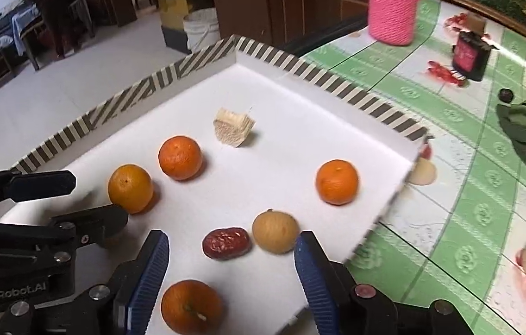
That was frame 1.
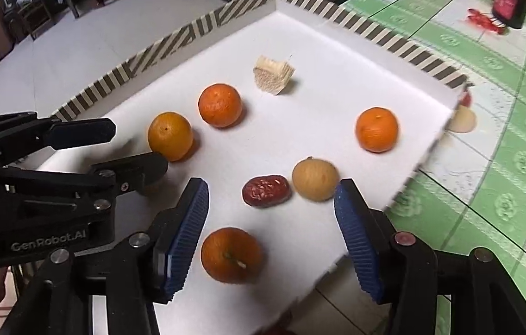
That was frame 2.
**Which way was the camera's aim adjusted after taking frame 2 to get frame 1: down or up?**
Up

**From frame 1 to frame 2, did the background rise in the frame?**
Yes

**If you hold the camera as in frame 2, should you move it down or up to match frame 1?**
Up

